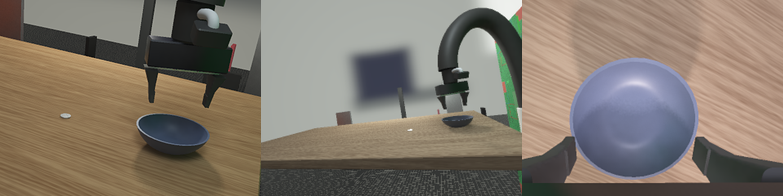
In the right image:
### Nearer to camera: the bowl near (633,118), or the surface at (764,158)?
Should be the bowl near (633,118).

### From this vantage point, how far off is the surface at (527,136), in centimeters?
That's 16.6 cm.

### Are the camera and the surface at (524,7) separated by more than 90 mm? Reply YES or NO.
YES

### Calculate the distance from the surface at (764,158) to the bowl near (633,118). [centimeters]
Straight line: 16.4 cm.

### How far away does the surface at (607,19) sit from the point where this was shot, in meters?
About 0.161 m.

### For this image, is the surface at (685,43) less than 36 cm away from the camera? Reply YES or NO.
YES

